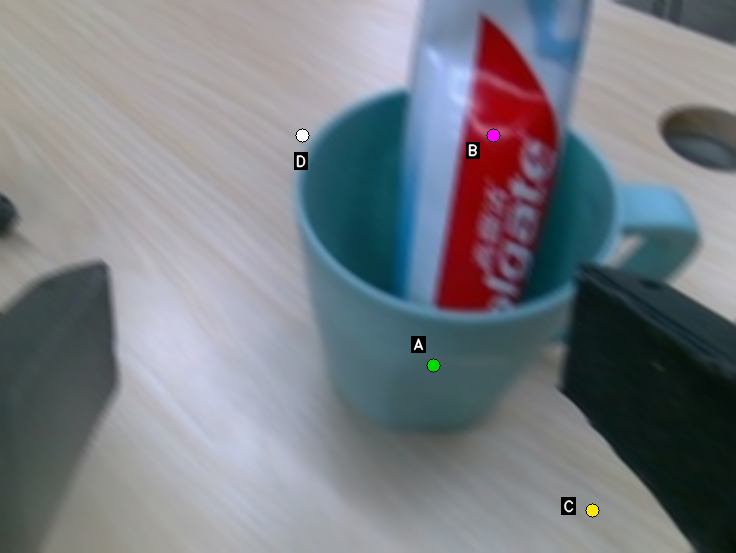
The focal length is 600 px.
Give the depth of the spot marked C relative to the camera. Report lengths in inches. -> 8.7 inches
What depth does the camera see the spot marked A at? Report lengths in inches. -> 6.5 inches
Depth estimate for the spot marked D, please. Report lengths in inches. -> 12.8 inches
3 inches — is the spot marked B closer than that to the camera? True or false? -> False
